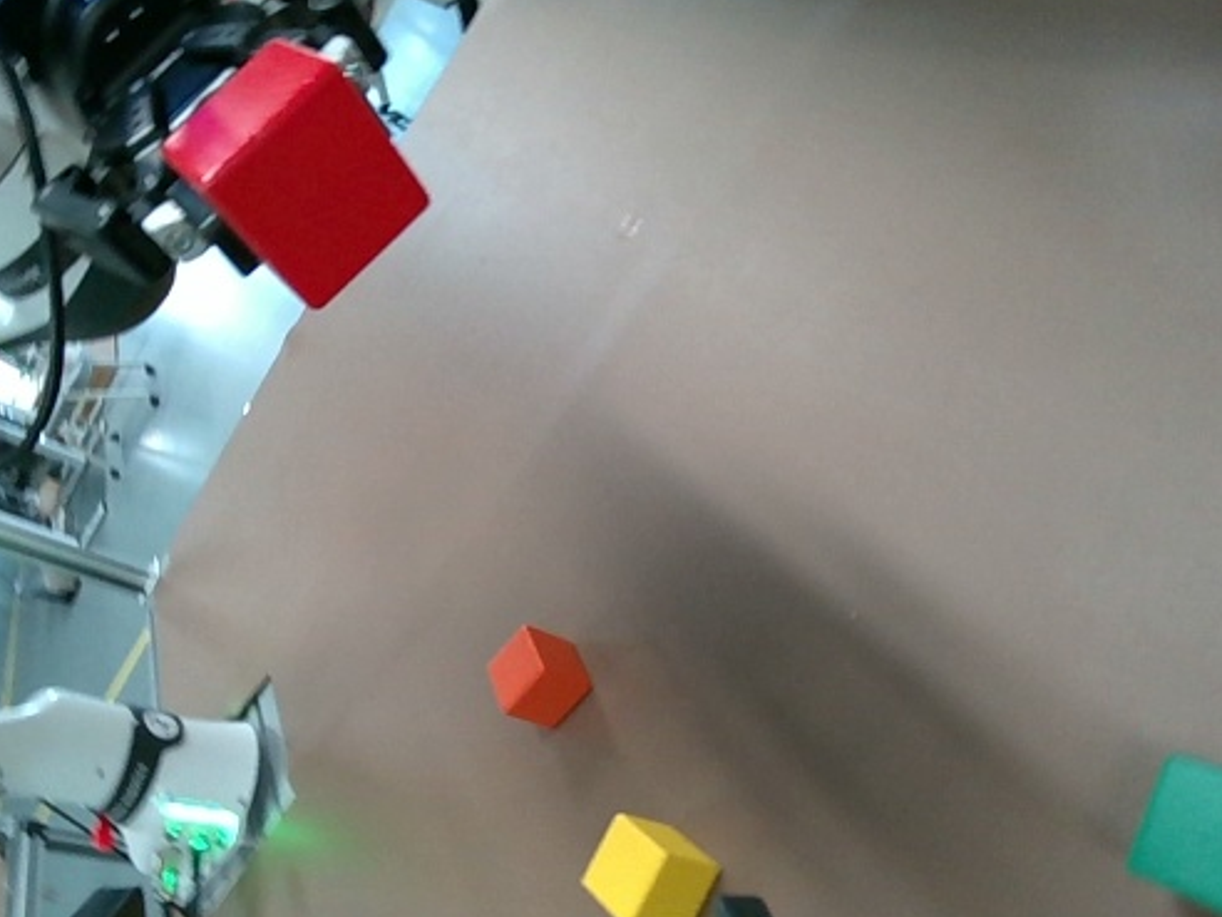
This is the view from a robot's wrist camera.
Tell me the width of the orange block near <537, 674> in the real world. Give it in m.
0.072 metres
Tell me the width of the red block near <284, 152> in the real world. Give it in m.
0.066 metres
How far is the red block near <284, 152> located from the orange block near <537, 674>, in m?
0.472 metres
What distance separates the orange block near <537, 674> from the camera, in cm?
68.1 centimetres
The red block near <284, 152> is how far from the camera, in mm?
255 millimetres
